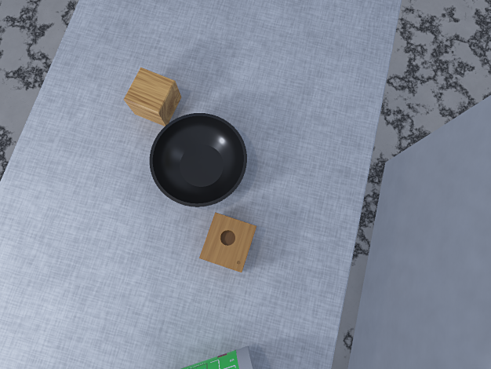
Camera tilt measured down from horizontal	78 deg
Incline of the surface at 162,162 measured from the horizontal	48 deg
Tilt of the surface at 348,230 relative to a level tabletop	0 deg
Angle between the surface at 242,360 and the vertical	41 deg
